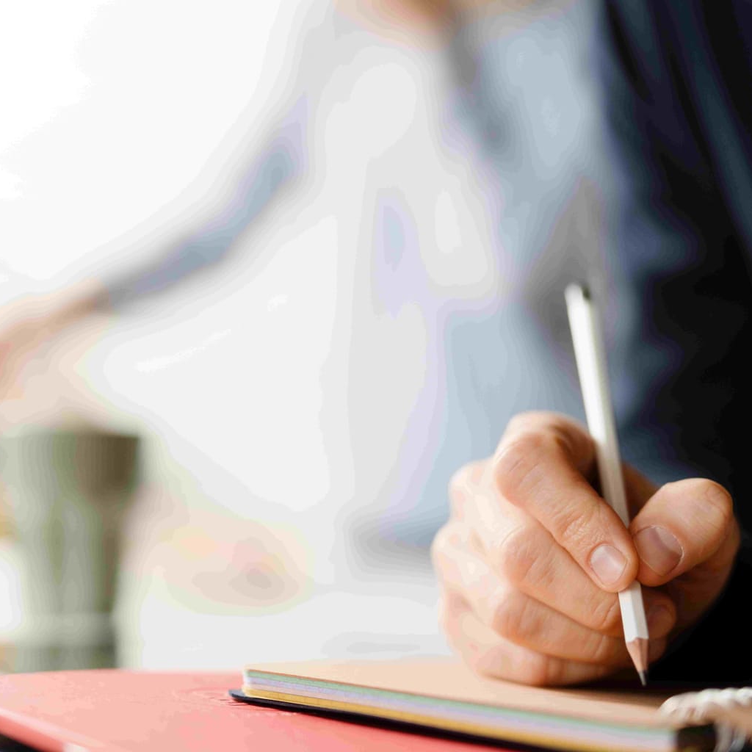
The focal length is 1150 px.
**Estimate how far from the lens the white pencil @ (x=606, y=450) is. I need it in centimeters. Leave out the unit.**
48.5

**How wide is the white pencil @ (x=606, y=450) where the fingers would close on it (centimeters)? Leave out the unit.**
0.9

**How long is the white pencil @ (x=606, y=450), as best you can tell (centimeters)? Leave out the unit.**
16.8

